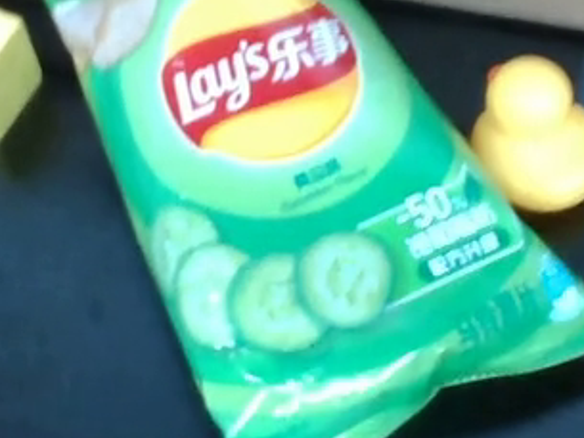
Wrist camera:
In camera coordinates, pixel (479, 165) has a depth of 14.8 inches.
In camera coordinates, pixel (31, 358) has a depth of 15.5 inches.
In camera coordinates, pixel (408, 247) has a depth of 14.1 inches.
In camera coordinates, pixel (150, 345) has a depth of 15.6 inches.
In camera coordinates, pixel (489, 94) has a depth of 16.0 inches.
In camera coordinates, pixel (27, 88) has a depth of 17.9 inches.
